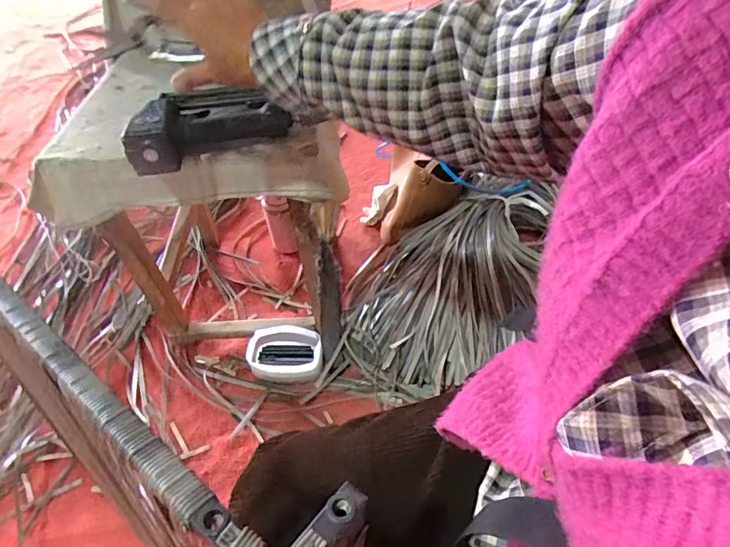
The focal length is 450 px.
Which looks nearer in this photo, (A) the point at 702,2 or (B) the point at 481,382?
(A) the point at 702,2

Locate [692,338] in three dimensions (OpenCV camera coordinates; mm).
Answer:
(110, 22, 151)

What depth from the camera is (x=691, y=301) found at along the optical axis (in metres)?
0.159

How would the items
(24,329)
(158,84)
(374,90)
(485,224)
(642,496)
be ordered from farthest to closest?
(485,224), (158,84), (374,90), (24,329), (642,496)

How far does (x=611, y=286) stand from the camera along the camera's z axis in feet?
0.597

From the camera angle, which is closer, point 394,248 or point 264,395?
point 264,395

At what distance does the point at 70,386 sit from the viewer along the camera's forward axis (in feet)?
0.773

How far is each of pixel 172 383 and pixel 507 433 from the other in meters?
0.768

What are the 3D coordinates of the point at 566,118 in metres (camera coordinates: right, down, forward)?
(0.121, -0.093, 0.269)

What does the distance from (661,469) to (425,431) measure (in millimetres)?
256

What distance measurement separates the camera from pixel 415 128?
35.9 cm

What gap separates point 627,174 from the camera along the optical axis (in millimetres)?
197

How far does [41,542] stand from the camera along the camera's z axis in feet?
2.384

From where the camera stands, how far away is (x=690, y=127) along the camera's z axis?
0.581ft

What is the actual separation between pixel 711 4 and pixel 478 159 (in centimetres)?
20.8

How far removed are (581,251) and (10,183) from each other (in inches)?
67.19

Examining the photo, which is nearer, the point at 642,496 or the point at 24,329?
the point at 642,496

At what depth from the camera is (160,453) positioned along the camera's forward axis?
0.691ft

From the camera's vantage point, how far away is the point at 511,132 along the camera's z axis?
297 millimetres

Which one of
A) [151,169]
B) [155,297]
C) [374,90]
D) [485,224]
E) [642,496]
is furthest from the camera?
[485,224]

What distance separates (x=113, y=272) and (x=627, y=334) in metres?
1.160

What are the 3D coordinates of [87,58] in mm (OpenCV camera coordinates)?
(-1216, -947, 1965)

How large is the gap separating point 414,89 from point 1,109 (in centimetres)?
205.8
